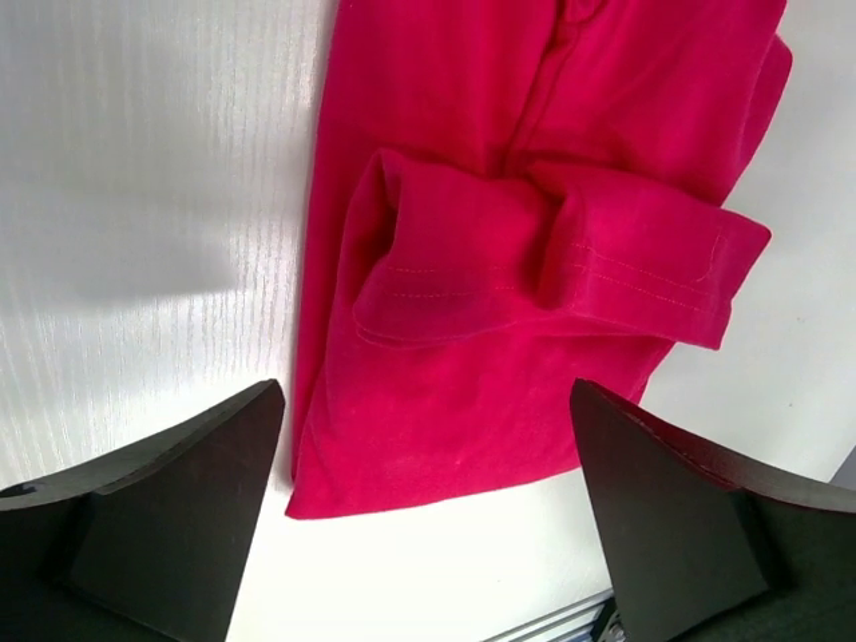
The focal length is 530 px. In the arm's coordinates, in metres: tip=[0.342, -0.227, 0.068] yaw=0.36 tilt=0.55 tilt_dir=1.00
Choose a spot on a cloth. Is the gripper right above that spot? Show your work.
Cloth: at (530, 161)
Spot straight below the gripper: (393, 348)
Offset right in the picture ≈ 0.064 m
Offset up in the picture ≈ 0.045 m
Picture right, in the arm's axes = (cos(yaw), sin(yaw)) = (cos(0.36), sin(0.36)) = (0.936, 0.352)
Picture up, in the arm's axes = (-sin(yaw), cos(yaw)) = (-0.352, 0.936)
Move = offset right × picture right + offset up × picture up = 0.064 × (0.936, 0.352) + 0.045 × (-0.352, 0.936) = (0.044, 0.065) m
Target = tip + move = (0.342, -0.227) + (0.044, 0.065) = (0.386, -0.162) m
Distance to move = √(0.044² + 0.065²) = 0.078 m
Lined up (within 0.02 m)? 0.078 ≥ 0.02, so no
